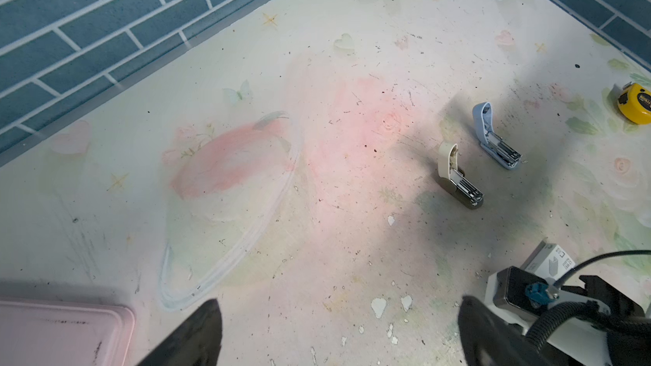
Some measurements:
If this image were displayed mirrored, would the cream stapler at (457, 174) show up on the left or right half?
Left.
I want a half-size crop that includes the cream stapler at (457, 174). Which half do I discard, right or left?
Left.
